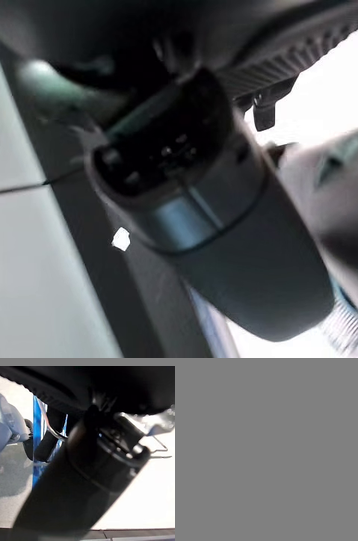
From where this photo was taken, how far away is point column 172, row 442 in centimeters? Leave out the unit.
69.0
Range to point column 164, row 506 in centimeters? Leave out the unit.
71.6
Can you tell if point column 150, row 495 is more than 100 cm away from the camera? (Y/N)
N
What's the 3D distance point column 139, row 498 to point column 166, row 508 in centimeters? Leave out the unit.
27.6
